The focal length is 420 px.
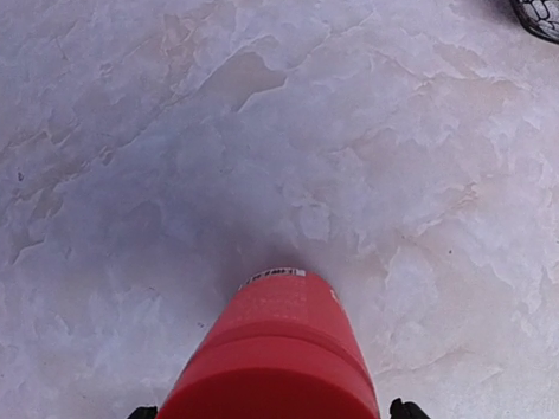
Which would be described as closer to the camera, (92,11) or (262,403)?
(262,403)

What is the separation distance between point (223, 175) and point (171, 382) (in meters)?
0.103

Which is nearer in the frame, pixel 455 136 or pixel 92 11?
pixel 455 136

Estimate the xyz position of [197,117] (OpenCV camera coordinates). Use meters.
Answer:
(-0.040, -0.045, 0.200)

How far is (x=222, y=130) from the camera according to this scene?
0.649 feet

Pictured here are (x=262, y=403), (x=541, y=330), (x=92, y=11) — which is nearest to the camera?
(x=262, y=403)

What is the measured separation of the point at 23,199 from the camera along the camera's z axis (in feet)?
0.670

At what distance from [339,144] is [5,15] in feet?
0.795

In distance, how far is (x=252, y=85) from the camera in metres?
0.199

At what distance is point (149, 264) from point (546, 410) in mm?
214

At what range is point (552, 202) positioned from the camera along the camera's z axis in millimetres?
179

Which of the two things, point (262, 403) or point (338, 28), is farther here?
point (338, 28)

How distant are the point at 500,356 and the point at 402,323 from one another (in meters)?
0.054

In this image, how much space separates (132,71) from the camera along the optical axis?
8.15 inches

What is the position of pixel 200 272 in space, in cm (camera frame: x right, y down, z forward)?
(-3.6, 2.9, 19.0)

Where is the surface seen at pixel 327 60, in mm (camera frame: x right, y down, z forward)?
(24, -74, 198)

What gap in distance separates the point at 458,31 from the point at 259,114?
115mm

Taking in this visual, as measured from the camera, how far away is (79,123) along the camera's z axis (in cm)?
20.6

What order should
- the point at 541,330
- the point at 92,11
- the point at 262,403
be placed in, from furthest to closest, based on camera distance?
the point at 92,11
the point at 541,330
the point at 262,403

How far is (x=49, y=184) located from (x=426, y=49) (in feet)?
0.693

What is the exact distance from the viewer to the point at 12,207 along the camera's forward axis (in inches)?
8.04

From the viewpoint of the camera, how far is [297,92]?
19.7cm

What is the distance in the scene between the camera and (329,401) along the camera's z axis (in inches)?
2.78
